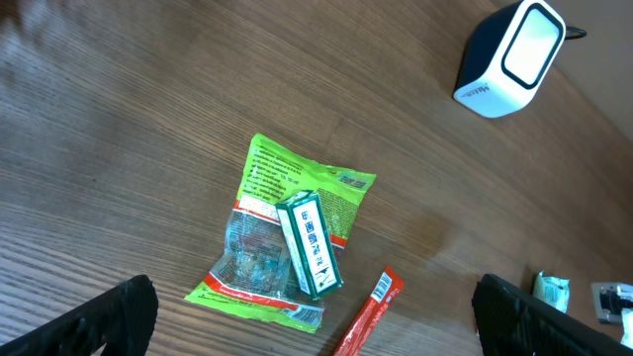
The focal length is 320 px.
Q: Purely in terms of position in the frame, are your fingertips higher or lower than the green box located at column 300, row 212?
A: In the frame, the fingertips appear lower than the green box located at column 300, row 212.
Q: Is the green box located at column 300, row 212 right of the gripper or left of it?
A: I'd say left.
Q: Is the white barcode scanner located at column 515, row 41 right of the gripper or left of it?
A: I'd say right.
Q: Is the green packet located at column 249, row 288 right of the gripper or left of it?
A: I'd say left.
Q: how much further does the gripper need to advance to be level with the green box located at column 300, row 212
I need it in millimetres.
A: 172 millimetres more.
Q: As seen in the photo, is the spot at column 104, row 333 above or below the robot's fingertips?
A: The spot at column 104, row 333 appears below the robot's fingertips in the photo.
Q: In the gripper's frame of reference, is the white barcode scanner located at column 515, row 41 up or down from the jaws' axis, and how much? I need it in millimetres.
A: Shift 54 millimetres up.
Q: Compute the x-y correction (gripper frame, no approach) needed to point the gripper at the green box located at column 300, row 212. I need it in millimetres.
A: The alignment correction needed for the green box located at column 300, row 212 in the gripper frame is 15 millimetres left and 79 millimetres down.
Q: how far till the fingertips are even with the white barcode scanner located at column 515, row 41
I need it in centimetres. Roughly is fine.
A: About 34 centimetres, forward only.
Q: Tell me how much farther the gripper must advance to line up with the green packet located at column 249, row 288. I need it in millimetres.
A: Still 140 millimetres.
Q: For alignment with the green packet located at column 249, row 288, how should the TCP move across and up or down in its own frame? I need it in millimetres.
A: The gripper should go 59 millimetres left and 138 millimetres down.
